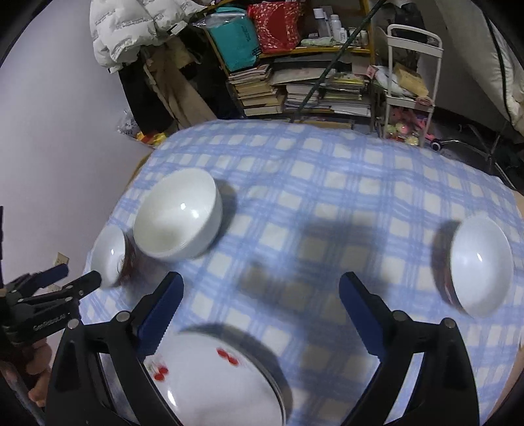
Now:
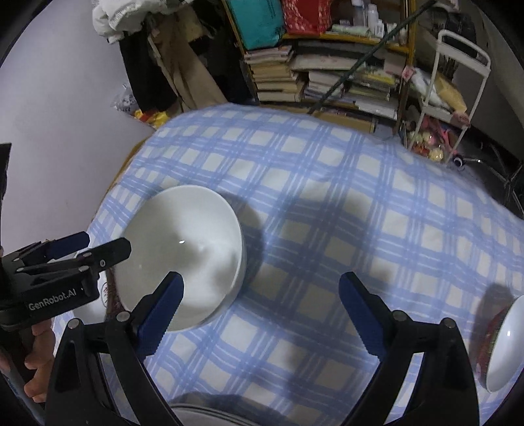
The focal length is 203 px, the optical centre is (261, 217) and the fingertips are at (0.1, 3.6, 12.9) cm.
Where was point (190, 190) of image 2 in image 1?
[189, 173]
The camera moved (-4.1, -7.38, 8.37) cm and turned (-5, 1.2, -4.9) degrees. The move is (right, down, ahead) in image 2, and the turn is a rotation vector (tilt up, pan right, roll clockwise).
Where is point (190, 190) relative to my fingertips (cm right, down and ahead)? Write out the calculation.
Same point in image 1: (189, 173)
Lens distortion: too large to triangulate
Depth: about 18.2 cm
Right of the camera: about -6.7 cm
Down from the camera: about -2.6 cm
Offset = (right, down, depth) - fingertips = (-6.7, -2.6, 18.2) - (0.1, 3.6, 12.9) = (-6.8, -6.2, 5.3) cm
Between the fingers? no
